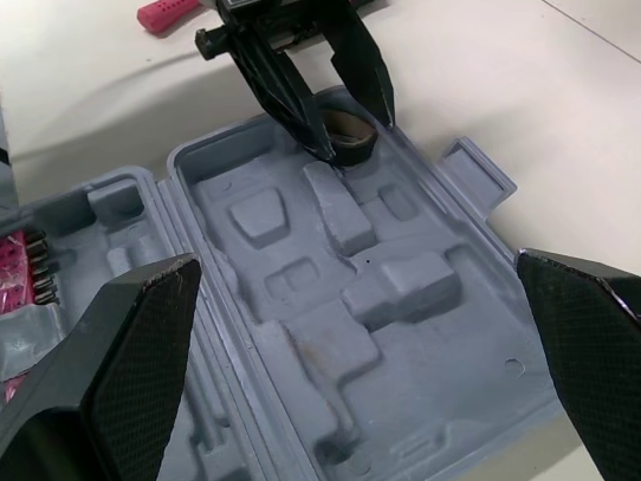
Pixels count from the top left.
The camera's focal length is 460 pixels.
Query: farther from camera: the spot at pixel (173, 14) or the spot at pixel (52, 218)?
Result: the spot at pixel (173, 14)
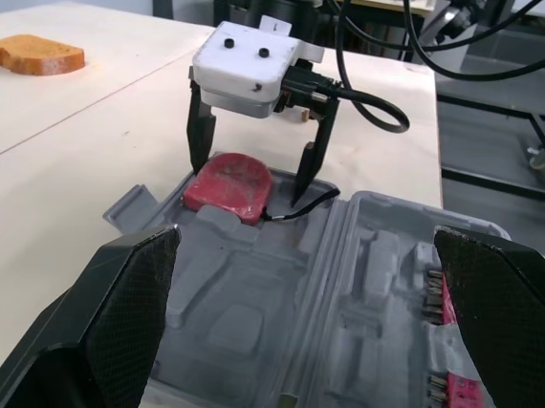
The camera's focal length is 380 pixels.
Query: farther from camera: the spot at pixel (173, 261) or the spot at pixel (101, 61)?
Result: the spot at pixel (101, 61)
